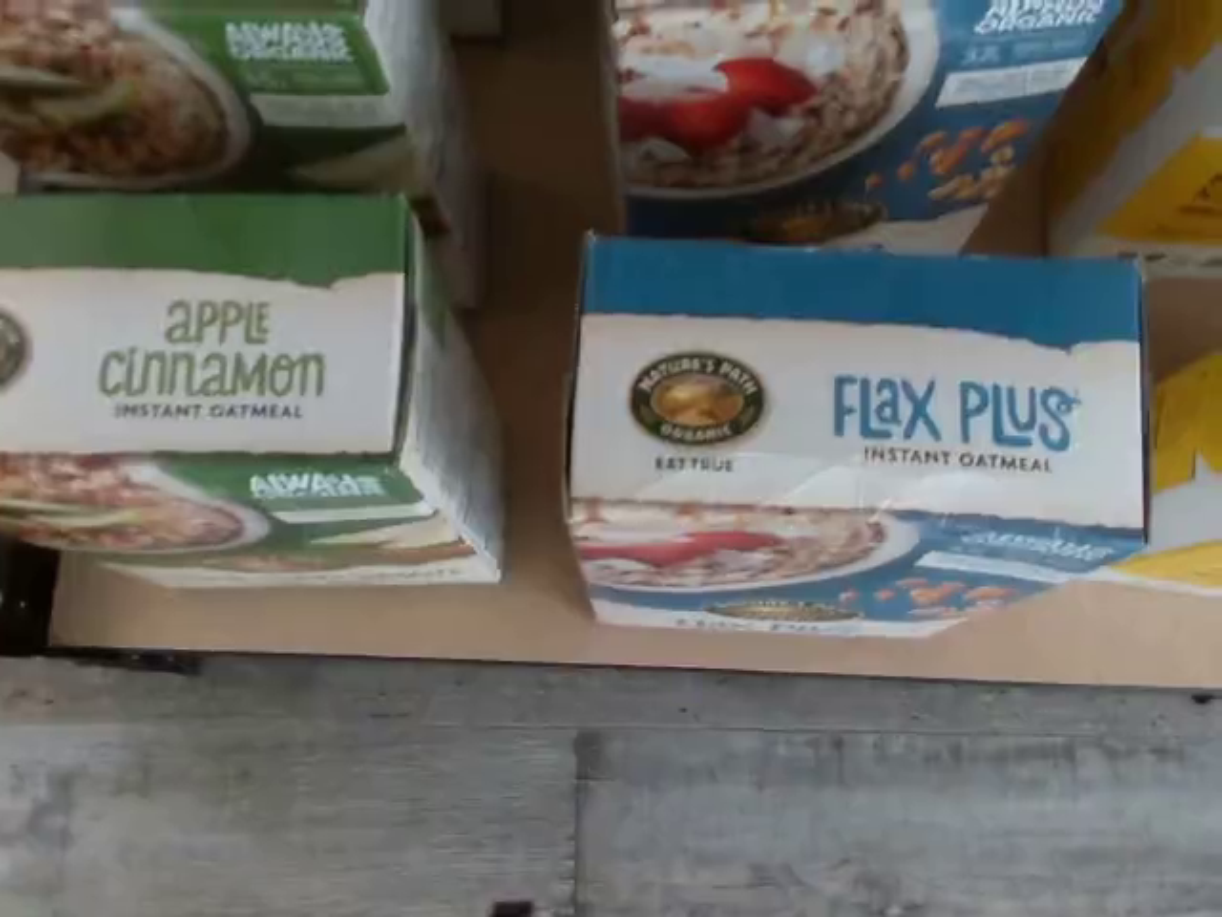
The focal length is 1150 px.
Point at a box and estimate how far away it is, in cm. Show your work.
Pixel: (850, 444)
Opposite edges: (571, 428), (1143, 456)
Apparent span = sqrt((1143 - 571)^2 + (456 - 428)^2) = 573 px
True span: about 12.2 cm
Distance from the camera = focal length * true span / apparent span = 1150 * 12.2 / 573 = 24.5 cm
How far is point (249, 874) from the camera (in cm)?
50.4
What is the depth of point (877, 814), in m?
0.50
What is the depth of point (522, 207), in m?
0.47
